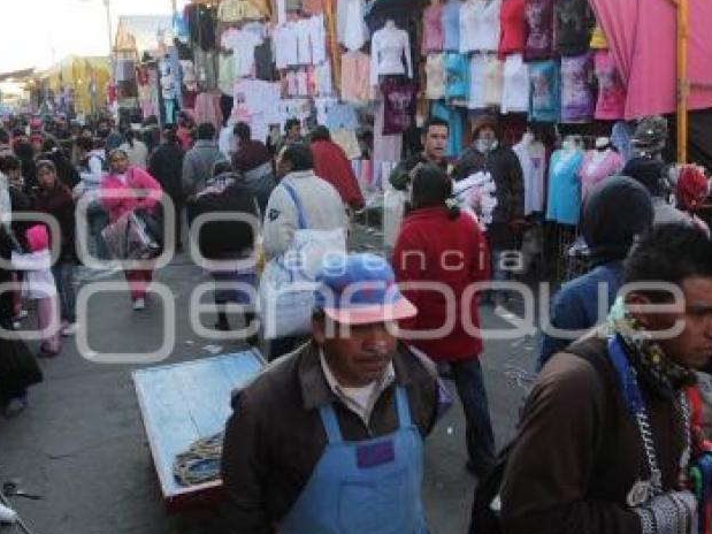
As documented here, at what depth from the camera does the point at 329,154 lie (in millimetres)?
8869

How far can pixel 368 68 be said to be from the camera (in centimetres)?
1114

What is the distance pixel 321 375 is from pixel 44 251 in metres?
5.85

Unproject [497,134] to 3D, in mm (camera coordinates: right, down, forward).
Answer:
(1601, -1509, 8375)

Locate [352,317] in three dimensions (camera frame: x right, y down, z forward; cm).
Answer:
(-1, 15, 212)

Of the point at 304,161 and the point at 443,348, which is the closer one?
the point at 443,348

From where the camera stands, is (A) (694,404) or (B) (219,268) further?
(B) (219,268)

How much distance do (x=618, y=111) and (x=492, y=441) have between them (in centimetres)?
428

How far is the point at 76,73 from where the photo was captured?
3435 cm

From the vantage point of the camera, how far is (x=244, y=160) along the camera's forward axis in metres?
8.71

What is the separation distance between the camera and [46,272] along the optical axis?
24.8 feet

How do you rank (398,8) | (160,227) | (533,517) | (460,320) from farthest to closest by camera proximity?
(398,8) > (160,227) > (460,320) > (533,517)

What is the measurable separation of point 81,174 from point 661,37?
333 inches

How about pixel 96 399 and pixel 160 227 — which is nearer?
pixel 96 399

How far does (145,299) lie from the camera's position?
9264mm

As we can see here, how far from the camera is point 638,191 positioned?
322cm

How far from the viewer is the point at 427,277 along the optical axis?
14.3ft

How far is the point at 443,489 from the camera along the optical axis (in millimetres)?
4645

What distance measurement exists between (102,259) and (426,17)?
620cm

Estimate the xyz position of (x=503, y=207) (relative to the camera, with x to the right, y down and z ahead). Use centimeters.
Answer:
(161, -65, 808)

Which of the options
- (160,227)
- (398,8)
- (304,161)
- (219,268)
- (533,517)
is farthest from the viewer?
(398,8)

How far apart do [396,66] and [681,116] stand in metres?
4.20

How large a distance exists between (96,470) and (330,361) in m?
3.60
